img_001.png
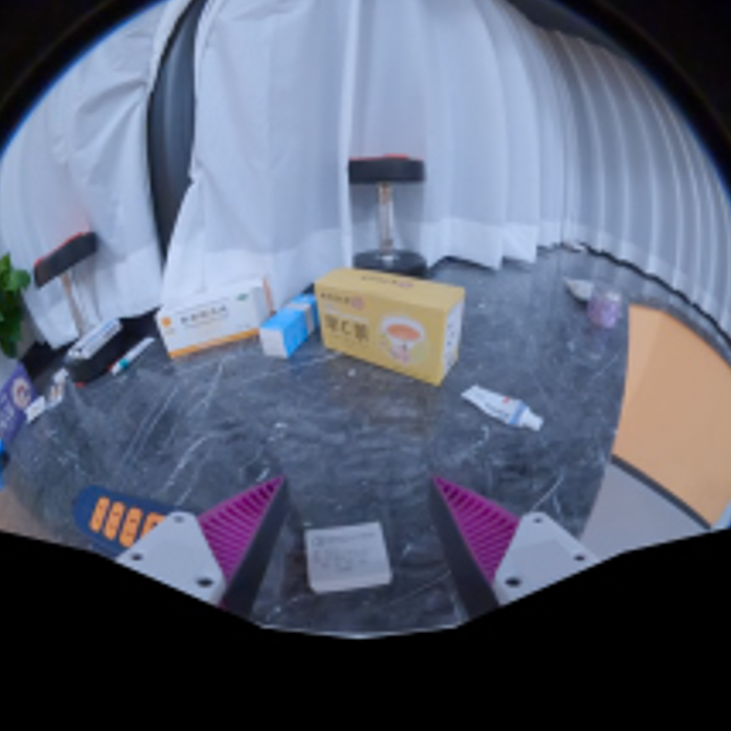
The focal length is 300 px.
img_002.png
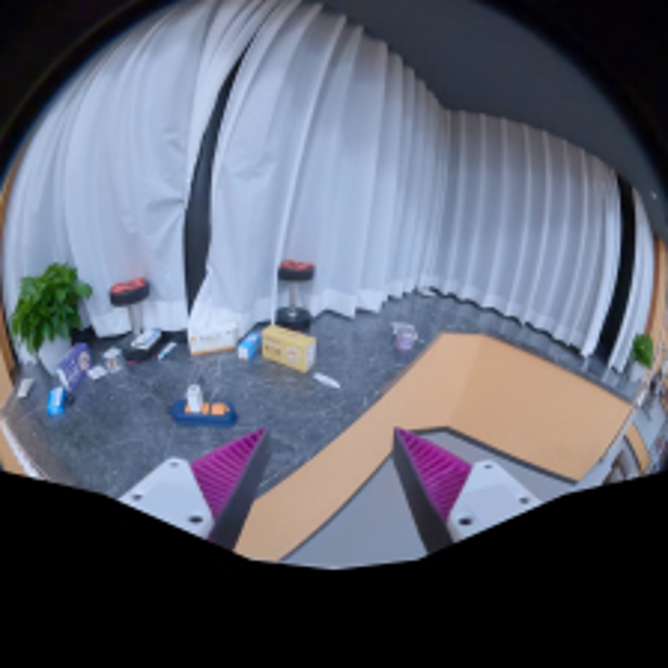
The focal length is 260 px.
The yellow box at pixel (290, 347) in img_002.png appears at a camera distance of 0.816 meters.
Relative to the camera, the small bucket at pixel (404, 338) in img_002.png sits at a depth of 1.024 meters.
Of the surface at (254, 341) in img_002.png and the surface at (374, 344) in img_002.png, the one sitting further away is the surface at (374, 344) in img_002.png.
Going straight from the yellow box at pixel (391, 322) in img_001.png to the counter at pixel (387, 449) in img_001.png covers 0.138 meters.
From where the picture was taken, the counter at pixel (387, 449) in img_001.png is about 0.268 meters away.
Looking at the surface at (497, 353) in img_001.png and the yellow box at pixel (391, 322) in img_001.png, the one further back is the surface at (497, 353) in img_001.png.
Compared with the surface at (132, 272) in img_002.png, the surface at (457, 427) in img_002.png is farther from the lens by 1.024 meters.
